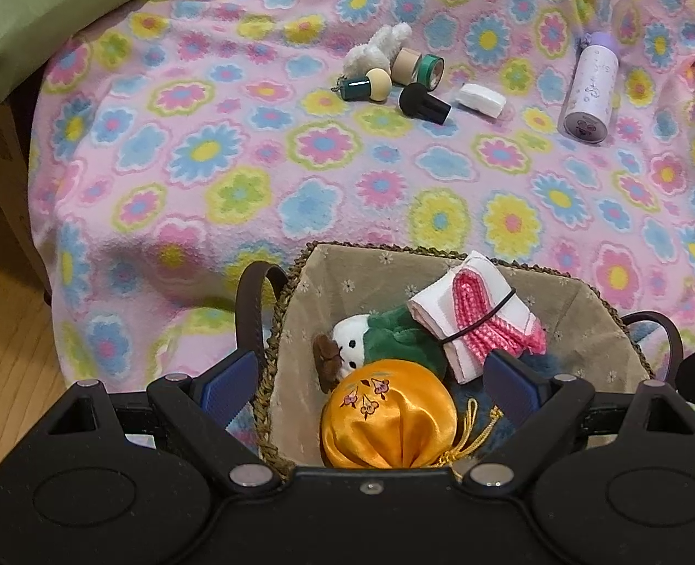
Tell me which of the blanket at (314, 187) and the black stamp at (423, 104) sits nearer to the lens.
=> the blanket
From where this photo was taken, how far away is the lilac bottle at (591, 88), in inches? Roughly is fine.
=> 16 in
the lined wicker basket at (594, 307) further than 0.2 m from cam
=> yes
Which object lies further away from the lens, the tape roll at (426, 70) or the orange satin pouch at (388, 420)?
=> the tape roll
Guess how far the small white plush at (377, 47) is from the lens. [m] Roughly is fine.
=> 0.42 m
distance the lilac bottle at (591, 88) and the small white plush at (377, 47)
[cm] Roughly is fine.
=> 29 cm
